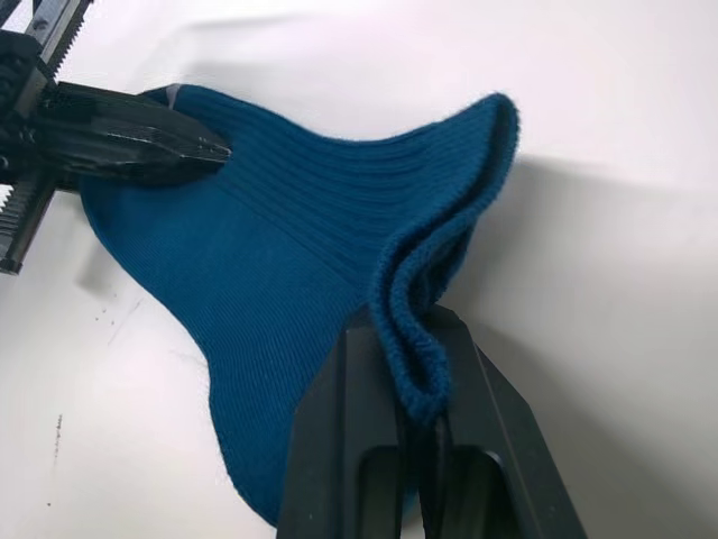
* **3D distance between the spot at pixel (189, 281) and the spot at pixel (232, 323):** 3.1 cm
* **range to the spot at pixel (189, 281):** 14.5 cm
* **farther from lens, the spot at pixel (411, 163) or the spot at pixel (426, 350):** The spot at pixel (411, 163)
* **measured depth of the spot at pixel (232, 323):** 12.5 cm
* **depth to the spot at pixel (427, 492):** 6.4 cm
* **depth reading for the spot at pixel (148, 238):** 16.4 cm
